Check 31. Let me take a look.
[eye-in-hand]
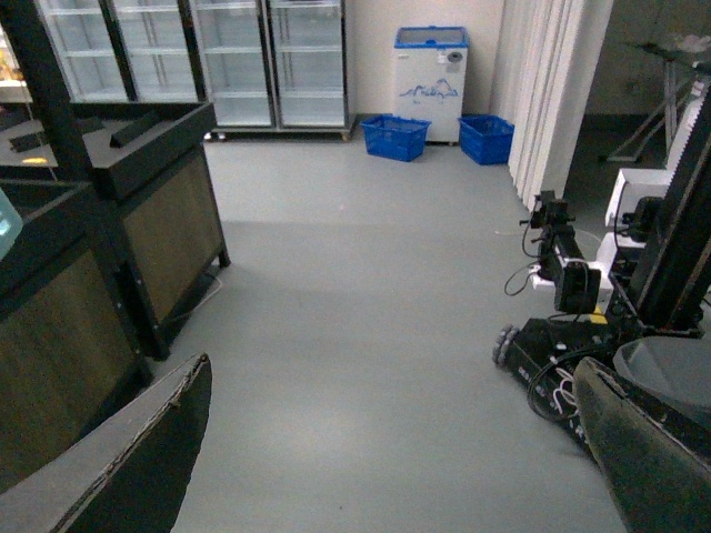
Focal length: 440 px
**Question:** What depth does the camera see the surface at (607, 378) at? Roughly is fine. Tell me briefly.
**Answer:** Maybe 9 cm.

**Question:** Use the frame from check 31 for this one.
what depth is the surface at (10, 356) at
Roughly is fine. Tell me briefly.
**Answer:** 89 cm.

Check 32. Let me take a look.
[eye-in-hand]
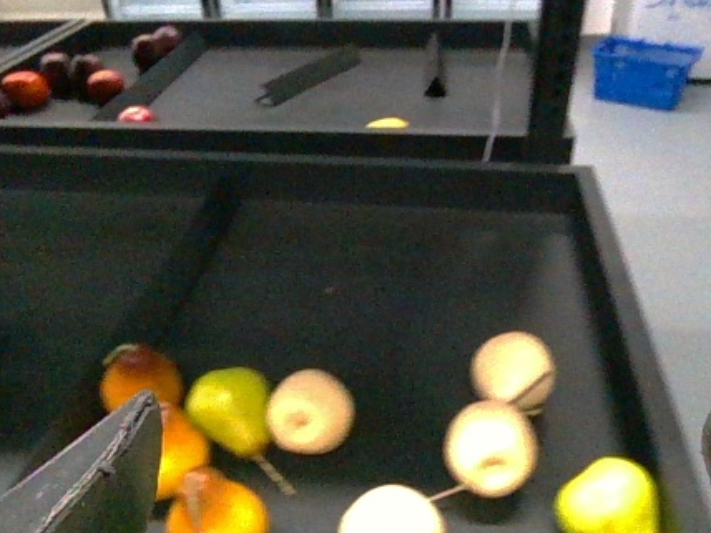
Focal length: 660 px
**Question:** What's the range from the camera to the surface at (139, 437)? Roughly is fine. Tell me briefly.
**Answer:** Roughly 9 cm from the viewpoint.

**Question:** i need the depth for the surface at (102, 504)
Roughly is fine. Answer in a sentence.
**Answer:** It's about 8 cm away.

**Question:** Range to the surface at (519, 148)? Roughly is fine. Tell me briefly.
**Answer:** Looks like 103 cm.

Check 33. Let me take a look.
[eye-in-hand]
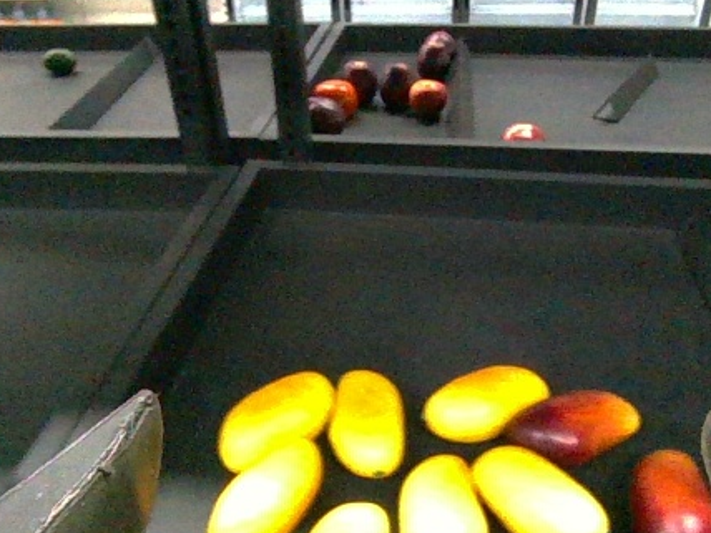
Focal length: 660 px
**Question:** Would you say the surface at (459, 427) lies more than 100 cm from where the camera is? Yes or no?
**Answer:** No.

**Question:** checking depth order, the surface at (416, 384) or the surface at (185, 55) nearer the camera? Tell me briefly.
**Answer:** The surface at (416, 384), I think.

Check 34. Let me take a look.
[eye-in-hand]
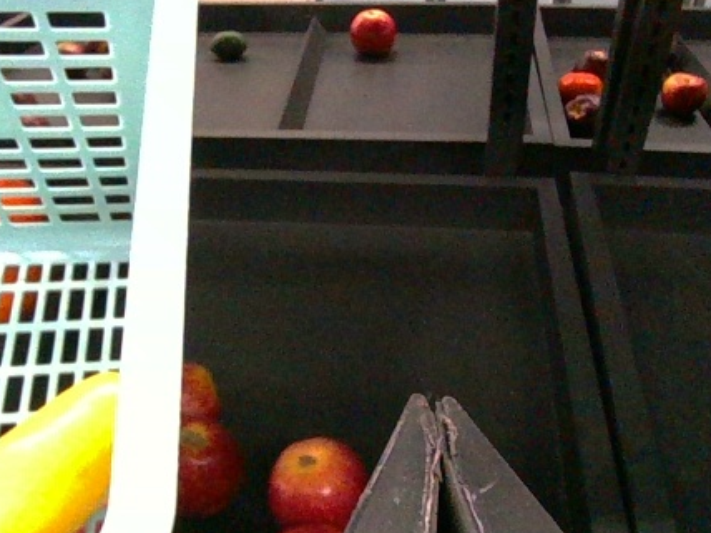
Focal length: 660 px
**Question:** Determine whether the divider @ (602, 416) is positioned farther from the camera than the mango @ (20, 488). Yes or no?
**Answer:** Yes.

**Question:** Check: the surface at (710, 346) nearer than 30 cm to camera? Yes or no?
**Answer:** No.

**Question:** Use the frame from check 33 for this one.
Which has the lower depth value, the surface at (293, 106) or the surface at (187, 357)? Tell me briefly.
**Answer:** the surface at (187, 357)

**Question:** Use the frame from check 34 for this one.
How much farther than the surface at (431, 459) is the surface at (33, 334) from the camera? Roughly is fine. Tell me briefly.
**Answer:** Something like 31 cm.

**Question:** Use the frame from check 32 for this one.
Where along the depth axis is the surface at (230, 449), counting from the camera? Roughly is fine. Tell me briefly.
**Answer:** About 62 cm from the camera.

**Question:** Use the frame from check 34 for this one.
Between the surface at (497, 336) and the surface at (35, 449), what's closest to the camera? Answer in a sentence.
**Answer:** The surface at (35, 449) is closer.

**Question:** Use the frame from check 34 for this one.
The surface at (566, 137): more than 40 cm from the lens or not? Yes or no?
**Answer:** Yes.

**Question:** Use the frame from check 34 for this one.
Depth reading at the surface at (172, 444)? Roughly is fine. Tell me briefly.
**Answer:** Roughly 19 cm.

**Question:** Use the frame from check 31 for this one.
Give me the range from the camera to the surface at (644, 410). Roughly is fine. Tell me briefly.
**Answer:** Depth: 8 cm.

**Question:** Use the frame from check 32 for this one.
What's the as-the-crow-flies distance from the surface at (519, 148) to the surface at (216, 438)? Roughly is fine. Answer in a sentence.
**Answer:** I get 66 cm.

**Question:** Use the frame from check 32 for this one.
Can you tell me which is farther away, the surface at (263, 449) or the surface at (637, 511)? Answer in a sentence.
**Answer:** The farther one is the surface at (263, 449).

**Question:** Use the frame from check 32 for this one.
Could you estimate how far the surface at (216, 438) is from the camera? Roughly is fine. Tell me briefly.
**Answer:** About 62 cm from the camera.

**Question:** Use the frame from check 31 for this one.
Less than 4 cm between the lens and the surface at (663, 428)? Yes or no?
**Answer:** No.

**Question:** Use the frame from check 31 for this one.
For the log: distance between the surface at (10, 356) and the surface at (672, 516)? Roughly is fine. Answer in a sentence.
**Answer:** They're about 112 cm apart.

